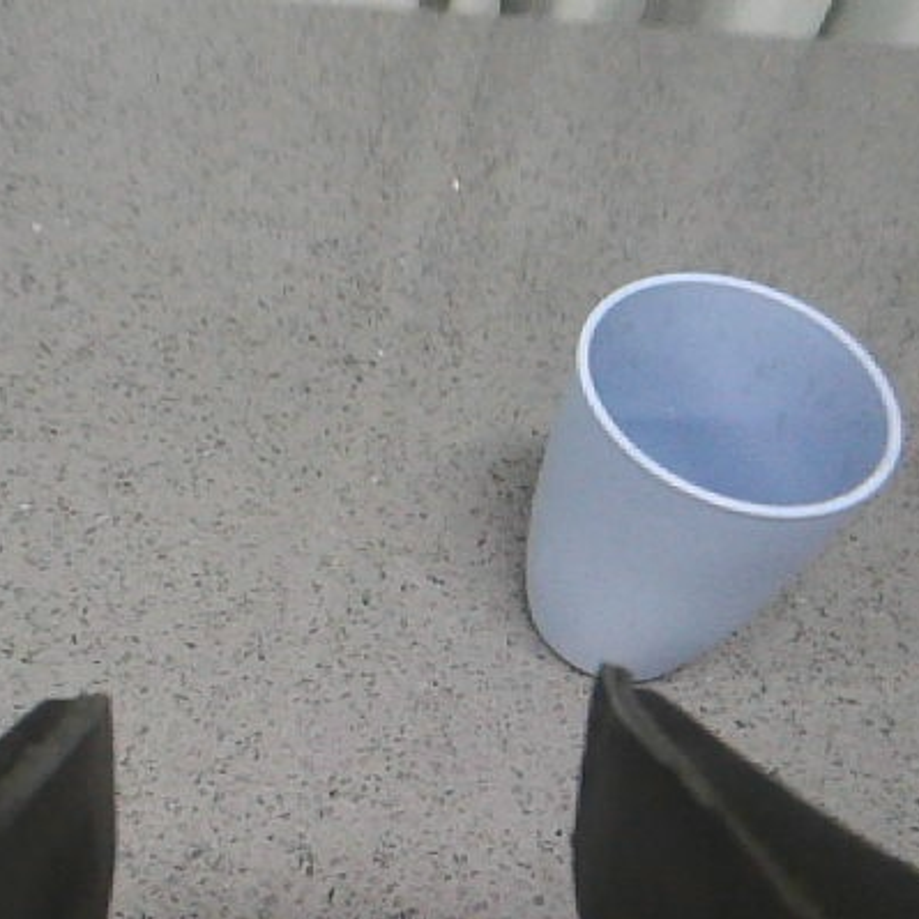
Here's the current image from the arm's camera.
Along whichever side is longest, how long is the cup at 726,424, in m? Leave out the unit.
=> 0.113
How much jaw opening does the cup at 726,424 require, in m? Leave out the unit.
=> 0.072
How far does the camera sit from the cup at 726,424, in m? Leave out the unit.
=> 0.324
